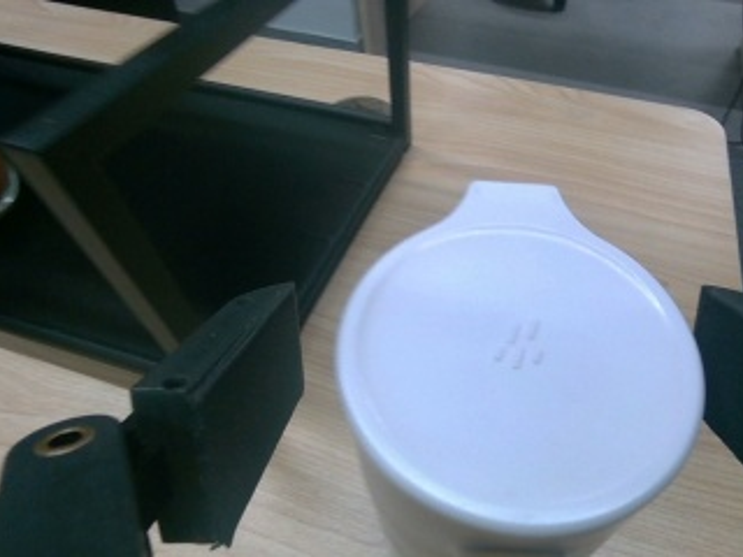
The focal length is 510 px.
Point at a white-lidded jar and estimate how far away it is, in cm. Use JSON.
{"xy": [551, 423], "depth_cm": 9.6}
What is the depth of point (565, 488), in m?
0.088
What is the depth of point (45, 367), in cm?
24.9
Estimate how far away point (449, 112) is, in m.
0.405
